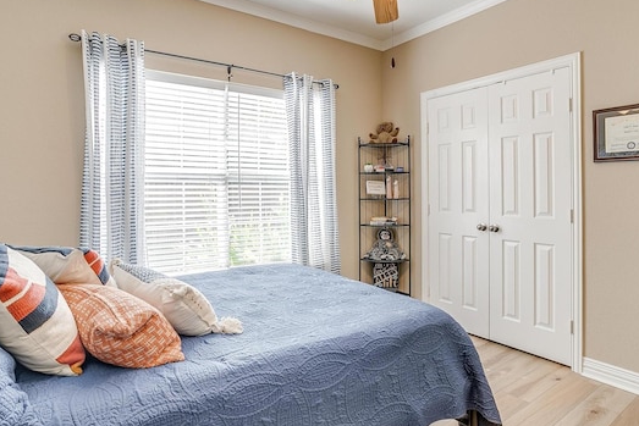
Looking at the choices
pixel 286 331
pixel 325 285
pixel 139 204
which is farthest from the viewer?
pixel 139 204

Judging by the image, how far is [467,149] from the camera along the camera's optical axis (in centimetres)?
335

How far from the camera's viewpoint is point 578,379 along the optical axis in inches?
102

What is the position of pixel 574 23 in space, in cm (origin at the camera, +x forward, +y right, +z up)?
(259, 175, 130)

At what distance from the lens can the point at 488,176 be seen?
3.18 metres

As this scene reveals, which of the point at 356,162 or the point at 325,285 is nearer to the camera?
the point at 325,285

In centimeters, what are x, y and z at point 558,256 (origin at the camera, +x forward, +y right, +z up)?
(275, 172, -31)

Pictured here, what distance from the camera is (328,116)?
11.8ft

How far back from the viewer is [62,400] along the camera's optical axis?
109 centimetres

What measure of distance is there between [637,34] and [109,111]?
3.36 meters

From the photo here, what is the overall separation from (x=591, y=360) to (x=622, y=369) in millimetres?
179

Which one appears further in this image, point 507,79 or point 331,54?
point 331,54

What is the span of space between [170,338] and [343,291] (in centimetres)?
102

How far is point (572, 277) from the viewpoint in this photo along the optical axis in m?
2.69

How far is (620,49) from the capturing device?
2377mm

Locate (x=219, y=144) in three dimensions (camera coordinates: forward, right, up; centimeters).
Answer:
(320, -80, 55)

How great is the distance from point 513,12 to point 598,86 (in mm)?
907

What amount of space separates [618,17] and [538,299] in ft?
6.48

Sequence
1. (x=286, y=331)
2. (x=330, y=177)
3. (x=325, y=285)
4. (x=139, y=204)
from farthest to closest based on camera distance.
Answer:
(x=330, y=177), (x=139, y=204), (x=325, y=285), (x=286, y=331)

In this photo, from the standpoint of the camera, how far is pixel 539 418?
7.10 feet

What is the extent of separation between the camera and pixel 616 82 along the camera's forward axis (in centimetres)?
240

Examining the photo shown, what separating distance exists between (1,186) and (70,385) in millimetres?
1861

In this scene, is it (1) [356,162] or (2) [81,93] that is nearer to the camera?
(2) [81,93]
